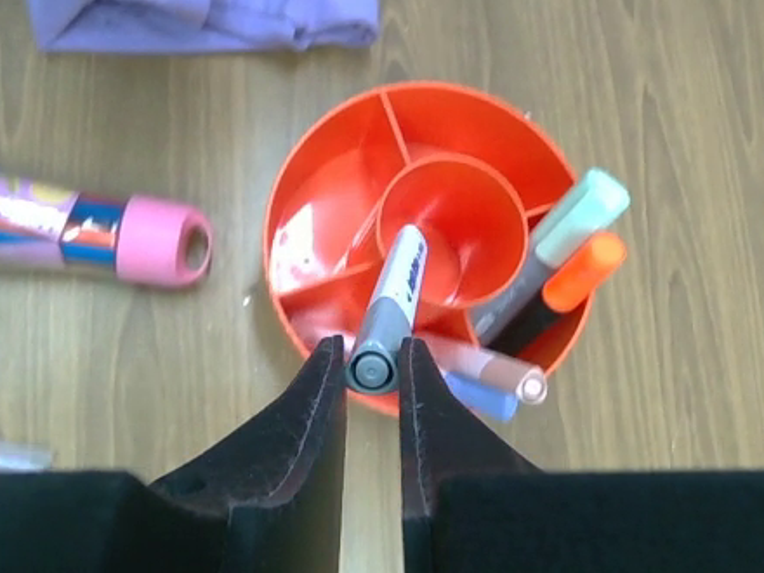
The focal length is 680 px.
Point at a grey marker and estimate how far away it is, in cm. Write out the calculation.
Position in the image: (398, 292)
Endpoints: (370, 303), (413, 317)
Size in pixels = √((413 - 370)² + (317 - 303)²) = 45 px
Real size ≈ 1.0 cm
Depth = focal length × real size / size in pixels = 680 × 1.0 / 45 = 15.1 cm
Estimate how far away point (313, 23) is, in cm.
37.4
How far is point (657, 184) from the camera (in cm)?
43.4
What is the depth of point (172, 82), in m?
0.383
